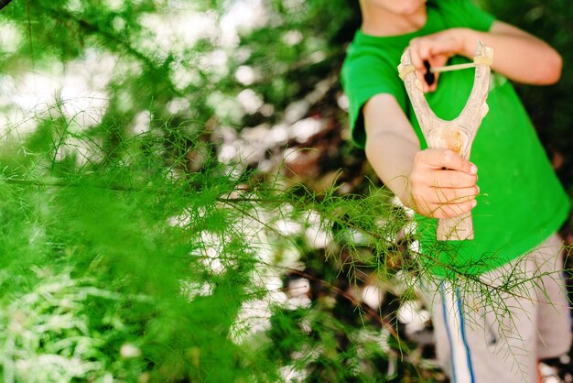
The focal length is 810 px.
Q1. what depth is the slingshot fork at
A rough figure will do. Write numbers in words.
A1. Thirty-one inches

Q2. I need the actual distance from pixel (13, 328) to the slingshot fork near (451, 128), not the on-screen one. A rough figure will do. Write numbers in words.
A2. Twenty-four inches

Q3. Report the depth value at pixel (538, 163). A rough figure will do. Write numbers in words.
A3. Forty-five inches

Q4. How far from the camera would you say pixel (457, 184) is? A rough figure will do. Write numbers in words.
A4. Thirty-one inches

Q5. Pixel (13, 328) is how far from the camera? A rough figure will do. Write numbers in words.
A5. Forty-one inches

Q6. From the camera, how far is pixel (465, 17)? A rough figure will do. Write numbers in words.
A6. Forty-five inches

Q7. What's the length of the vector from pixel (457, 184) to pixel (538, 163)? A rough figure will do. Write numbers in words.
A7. Seventeen inches

